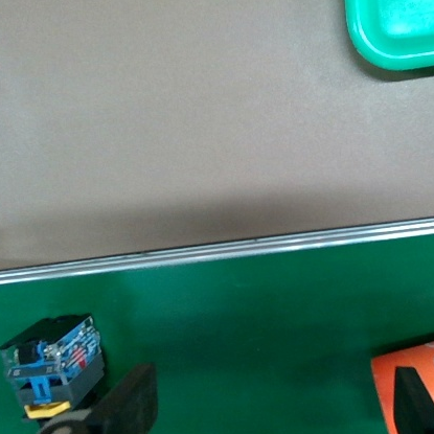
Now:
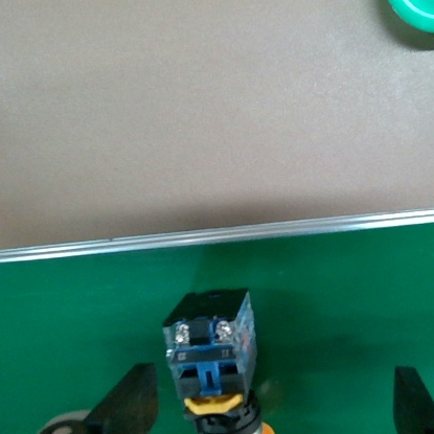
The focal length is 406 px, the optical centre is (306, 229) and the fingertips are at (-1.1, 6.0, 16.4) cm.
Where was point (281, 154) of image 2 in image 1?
[268, 176]
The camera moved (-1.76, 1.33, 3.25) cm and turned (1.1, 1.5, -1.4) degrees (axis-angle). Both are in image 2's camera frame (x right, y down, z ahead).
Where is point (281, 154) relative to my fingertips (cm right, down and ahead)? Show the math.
Same point in image 1: (268, 176)
Lens distortion: small
With the camera's turn undone = (268, 176) rotated by (-1.1, -1.5, 1.4) degrees = (259, 183)
Shift in y = 183 - 154 = 29 px
Pixels from centre = 183 - 229 = -46 px
Depth = (focal length * move down - pixels from centre * move ahead) / shift = (406 * 1.33 - (-46) * 3.25) / 29 = (539.98 - (-149.5)) / 29 = 689.48 / 29 = 23.8 cm
Right of the camera = (x - centre x) * depth / focal length = (281 - 306) * 23.8 / 406 = -1.5 cm
Down from the camera = (y - centre y) * depth / focal length = (154 - 229) * 23.8 / 406 = -4.4 cm
Offset = (right, down, depth) - fingertips = (-1.5, -4.4, 23.8) - (-1.1, 6.0, 16.4) = (-0.4, -10.4, 7.4) cm
Would the fingertips close on that exact spot? no
